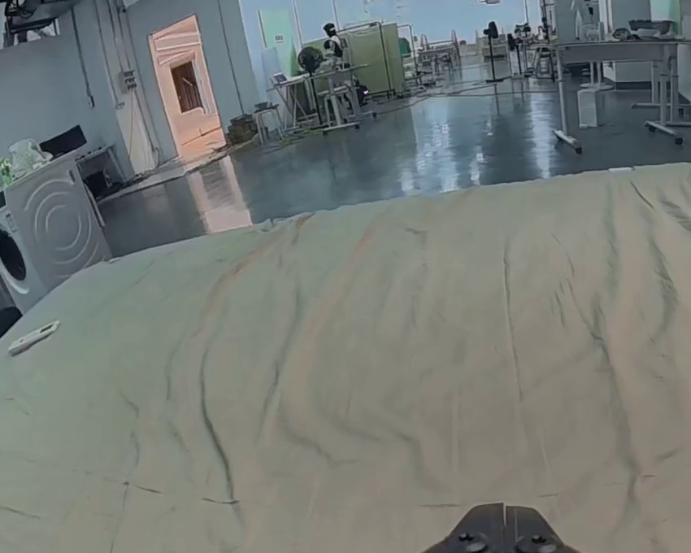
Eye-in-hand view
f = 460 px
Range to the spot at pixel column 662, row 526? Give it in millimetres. 231 mm
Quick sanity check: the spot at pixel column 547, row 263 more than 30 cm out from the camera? yes
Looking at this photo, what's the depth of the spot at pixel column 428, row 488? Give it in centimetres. 34.0 cm
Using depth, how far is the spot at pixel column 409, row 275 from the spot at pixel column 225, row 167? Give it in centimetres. 544.6 cm
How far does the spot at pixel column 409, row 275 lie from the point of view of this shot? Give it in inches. 26.5 in
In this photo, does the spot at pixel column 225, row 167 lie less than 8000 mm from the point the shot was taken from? yes
